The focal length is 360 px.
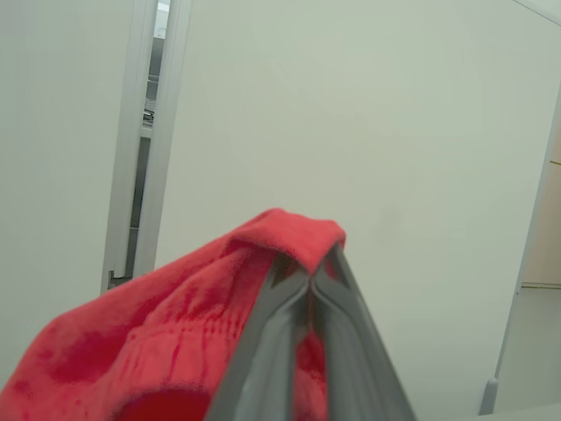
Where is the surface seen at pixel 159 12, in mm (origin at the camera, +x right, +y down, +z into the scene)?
(-209, -342, 625)

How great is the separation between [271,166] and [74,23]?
1.337 feet

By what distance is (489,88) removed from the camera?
86.9 cm

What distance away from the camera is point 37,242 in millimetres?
621

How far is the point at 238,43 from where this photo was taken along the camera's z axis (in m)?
0.670

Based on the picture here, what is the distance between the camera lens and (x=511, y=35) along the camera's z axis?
0.871m

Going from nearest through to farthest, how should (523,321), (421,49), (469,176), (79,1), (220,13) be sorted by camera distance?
1. (79,1)
2. (220,13)
3. (421,49)
4. (469,176)
5. (523,321)

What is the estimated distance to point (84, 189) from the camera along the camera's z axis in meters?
0.631

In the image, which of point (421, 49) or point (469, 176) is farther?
point (469, 176)

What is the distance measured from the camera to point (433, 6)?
789mm

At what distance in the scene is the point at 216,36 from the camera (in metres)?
0.657

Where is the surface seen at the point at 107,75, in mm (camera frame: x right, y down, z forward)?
(-290, -228, 615)

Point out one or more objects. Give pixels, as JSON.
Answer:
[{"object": "held garment", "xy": [158, 338]}]

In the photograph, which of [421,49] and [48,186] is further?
[421,49]

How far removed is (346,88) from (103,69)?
0.457 m

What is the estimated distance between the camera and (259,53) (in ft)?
2.248

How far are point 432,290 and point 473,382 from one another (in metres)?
0.338

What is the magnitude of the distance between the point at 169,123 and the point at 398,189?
51.2 centimetres
